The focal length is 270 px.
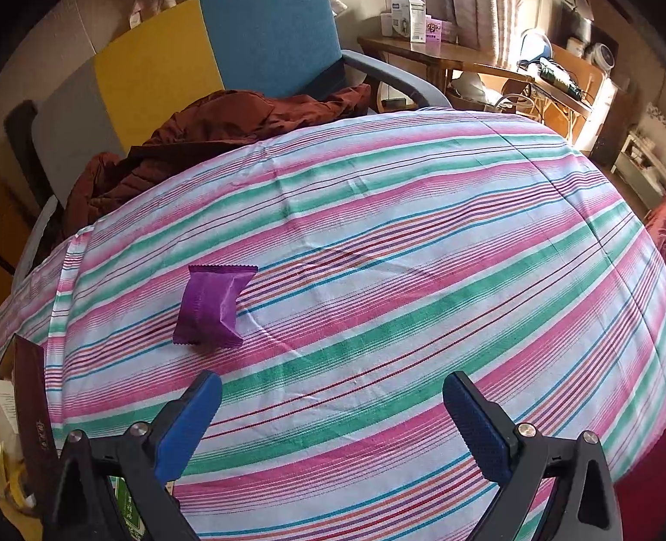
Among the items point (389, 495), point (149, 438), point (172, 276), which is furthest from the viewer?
point (172, 276)

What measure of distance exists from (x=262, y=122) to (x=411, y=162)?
28.4 centimetres

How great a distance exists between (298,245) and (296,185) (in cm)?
8.0

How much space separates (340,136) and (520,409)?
0.335 metres

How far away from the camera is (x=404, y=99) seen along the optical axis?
1164 millimetres

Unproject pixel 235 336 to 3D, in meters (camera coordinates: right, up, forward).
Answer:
(-0.064, -0.042, 0.161)

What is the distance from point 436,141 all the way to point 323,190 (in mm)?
171

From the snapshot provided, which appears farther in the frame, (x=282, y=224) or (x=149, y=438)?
(x=282, y=224)

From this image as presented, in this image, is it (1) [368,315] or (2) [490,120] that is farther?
(2) [490,120]

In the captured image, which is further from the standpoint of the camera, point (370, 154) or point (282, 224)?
point (370, 154)

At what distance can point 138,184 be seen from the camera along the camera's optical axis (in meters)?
0.355

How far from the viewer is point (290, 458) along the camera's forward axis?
0.421 ft

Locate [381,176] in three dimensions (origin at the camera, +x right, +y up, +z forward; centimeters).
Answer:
(4.9, 9.7, 25.7)

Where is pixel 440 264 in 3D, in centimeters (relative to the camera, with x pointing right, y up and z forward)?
(8.3, 0.6, 19.5)

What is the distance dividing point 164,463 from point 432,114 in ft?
1.527

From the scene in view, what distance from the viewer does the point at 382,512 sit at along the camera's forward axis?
0.340 feet

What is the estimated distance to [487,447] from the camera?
61mm

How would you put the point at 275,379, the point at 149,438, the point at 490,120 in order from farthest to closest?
1. the point at 490,120
2. the point at 275,379
3. the point at 149,438

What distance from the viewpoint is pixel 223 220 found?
0.793 ft

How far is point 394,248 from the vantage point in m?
0.207

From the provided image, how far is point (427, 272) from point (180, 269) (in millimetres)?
212

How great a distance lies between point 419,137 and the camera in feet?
0.979

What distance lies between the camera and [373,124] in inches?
12.60
